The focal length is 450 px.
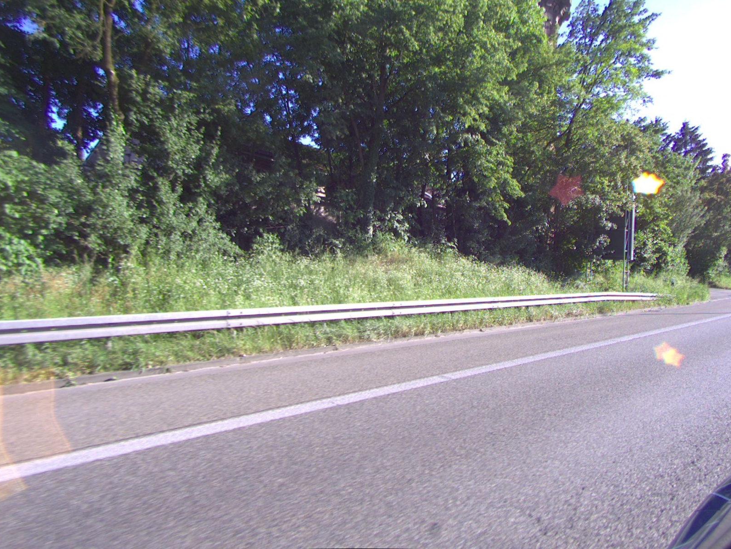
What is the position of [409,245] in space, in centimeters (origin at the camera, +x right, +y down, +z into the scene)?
(170, -108, 1779)

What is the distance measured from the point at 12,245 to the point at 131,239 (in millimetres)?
2161

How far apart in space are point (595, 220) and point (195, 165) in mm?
19230

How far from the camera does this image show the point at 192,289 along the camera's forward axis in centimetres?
985

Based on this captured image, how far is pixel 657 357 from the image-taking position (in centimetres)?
820

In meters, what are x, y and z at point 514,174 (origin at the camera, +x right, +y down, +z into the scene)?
(6.72, -4.34, 20.46)

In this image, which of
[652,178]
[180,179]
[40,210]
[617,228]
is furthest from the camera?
[652,178]

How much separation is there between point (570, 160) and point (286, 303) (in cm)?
2008

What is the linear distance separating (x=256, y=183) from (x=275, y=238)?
1716mm

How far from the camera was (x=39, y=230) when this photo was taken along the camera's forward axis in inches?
366

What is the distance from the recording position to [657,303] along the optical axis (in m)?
21.2

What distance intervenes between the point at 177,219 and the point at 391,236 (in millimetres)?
7920

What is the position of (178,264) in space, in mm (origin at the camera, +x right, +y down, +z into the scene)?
(-4760, -253, 11512)

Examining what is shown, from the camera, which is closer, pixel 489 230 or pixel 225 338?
pixel 225 338

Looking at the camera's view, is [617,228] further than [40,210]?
Yes

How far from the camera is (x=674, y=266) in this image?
32371mm

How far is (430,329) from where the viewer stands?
36.1ft

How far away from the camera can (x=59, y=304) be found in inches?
337

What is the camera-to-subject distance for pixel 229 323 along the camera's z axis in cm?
793

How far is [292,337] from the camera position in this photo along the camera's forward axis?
8751 mm

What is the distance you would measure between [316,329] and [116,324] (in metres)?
3.63

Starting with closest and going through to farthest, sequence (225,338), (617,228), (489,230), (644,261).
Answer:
(225,338) < (489,230) < (617,228) < (644,261)
